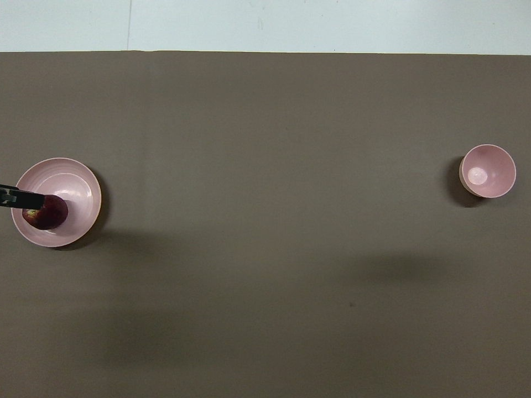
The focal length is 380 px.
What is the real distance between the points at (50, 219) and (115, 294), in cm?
21.0
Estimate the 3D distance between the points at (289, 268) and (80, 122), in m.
0.601
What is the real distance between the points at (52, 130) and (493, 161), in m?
1.034
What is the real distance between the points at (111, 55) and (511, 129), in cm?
98.6
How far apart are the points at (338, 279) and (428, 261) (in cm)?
20.9
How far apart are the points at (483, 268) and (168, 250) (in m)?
0.717
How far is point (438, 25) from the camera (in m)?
0.949
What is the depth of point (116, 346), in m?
0.819
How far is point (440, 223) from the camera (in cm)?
88.1
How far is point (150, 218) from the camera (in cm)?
87.0
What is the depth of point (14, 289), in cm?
83.8
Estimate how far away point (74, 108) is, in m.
0.899
